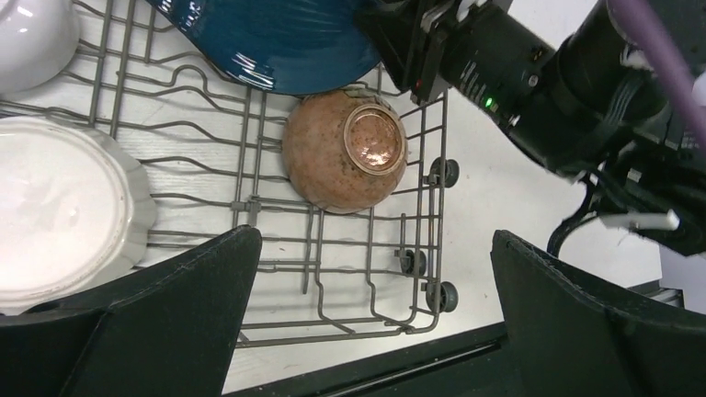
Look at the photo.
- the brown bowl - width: 4.5 inches
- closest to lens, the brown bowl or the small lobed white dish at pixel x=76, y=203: The small lobed white dish
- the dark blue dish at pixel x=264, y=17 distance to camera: 12.9 inches
